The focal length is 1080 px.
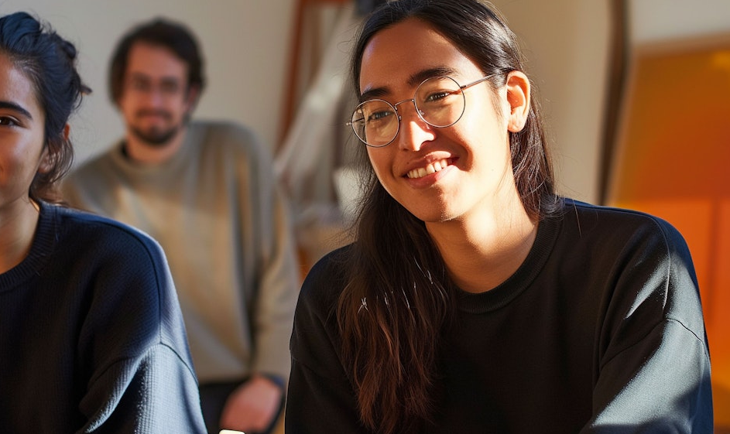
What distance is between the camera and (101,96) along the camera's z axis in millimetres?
5230

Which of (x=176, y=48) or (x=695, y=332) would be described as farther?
(x=176, y=48)

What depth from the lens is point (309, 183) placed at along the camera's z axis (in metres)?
5.31

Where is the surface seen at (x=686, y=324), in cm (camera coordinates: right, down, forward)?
(43, 14, 145)

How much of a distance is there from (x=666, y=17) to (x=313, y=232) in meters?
1.81

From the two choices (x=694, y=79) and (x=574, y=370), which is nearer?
(x=574, y=370)

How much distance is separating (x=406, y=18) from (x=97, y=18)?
12.6 ft

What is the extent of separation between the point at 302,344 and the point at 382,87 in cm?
40

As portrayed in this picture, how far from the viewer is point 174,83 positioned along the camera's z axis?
131 inches

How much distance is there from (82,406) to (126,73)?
1893mm

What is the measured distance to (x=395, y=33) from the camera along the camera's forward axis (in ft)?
5.29

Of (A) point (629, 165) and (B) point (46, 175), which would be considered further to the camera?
(A) point (629, 165)

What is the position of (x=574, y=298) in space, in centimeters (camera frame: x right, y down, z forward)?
(30, 12, 155)

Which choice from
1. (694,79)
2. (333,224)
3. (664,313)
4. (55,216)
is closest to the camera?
(664,313)

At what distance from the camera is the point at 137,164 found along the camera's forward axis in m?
3.37

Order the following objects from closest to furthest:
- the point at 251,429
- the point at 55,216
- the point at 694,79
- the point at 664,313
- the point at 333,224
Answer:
the point at 664,313, the point at 55,216, the point at 251,429, the point at 694,79, the point at 333,224

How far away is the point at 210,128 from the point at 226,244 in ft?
1.29

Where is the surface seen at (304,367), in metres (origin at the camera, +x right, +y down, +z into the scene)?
(-0.09, 0.22, 1.62)

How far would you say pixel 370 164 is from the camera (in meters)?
1.75

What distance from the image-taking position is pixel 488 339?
5.18 feet

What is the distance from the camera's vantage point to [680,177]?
3.85 meters

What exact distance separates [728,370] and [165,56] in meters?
2.12

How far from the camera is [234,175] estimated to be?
336 cm
